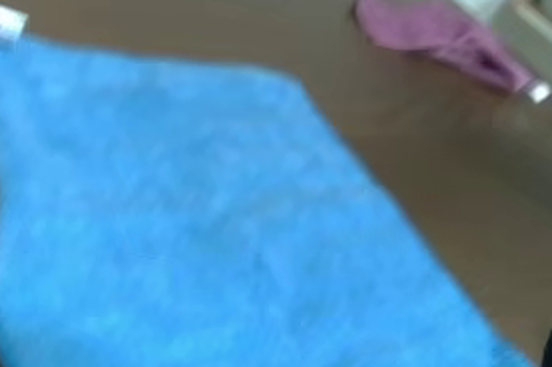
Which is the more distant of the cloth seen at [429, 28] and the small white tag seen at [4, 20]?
The cloth, by depth.
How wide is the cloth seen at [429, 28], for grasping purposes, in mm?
I'd put it at 68 mm.
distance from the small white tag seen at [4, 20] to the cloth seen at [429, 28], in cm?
50.7 cm or so.
